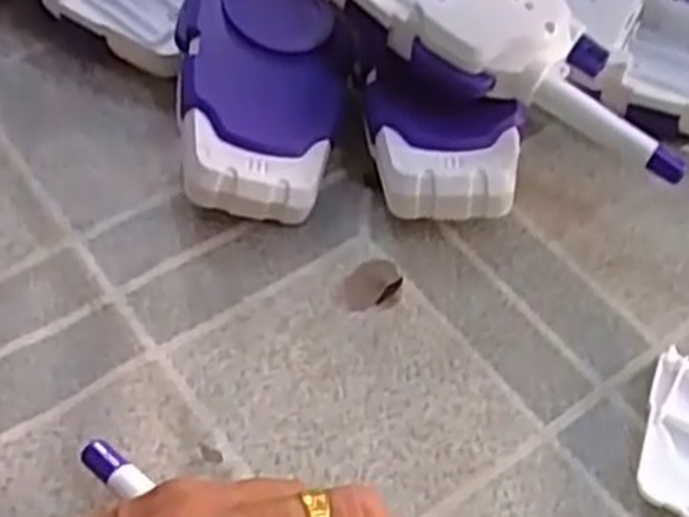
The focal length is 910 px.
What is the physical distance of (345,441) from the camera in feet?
0.996

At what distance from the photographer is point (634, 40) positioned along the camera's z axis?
14.80 inches

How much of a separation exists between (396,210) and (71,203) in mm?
126

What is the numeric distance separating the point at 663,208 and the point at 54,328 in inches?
9.10

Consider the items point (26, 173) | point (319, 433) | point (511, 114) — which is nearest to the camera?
point (319, 433)

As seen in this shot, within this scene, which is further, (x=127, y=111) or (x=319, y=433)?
(x=127, y=111)

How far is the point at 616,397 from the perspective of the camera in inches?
12.04

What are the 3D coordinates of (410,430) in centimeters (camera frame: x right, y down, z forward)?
(2.2, 5.8, 30.4)

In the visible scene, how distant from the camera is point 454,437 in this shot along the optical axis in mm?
300

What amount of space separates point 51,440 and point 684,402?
0.209 m

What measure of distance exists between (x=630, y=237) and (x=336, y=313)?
118 millimetres

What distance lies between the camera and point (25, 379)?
32.2cm

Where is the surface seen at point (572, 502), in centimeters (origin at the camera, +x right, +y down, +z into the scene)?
(7.4, 7.9, 28.5)

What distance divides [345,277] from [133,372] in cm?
8.2

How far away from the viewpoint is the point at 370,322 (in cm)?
33.0

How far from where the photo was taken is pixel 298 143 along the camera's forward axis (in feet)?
1.140

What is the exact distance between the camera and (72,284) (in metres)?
0.343

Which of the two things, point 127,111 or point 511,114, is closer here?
point 511,114

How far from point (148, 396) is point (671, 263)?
19.6 cm

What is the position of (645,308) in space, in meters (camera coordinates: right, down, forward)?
(0.111, 0.018, 0.325)

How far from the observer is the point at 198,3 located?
361 mm

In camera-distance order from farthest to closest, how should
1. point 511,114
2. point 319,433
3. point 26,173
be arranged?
point 26,173, point 511,114, point 319,433

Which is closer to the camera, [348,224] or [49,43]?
[348,224]
